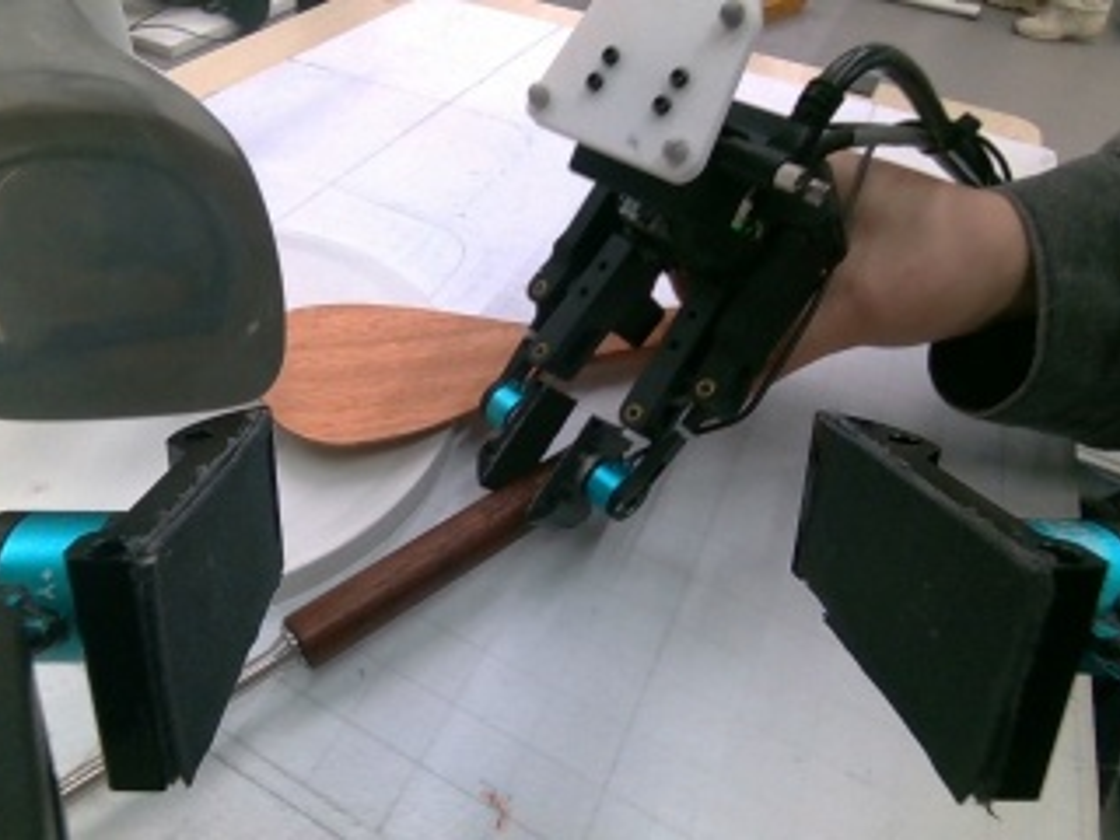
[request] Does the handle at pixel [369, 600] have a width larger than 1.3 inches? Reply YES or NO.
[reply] NO
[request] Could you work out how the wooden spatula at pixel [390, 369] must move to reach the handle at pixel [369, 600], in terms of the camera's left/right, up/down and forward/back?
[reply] left: 0 inches / down: 3 inches / back: 2 inches
